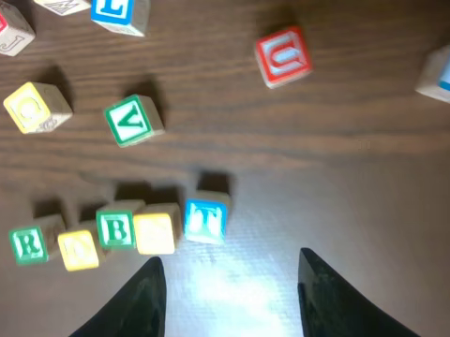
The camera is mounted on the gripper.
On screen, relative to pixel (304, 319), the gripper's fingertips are higher.
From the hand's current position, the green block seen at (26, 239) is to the left.
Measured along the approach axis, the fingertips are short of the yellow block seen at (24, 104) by 15.7 cm.
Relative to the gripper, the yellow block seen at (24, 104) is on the left.
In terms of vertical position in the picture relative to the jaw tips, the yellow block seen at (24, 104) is further up.
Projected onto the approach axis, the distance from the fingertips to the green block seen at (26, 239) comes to 12.8 cm.
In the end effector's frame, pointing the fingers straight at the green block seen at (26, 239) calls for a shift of 16.3 cm left and 8.6 cm down.
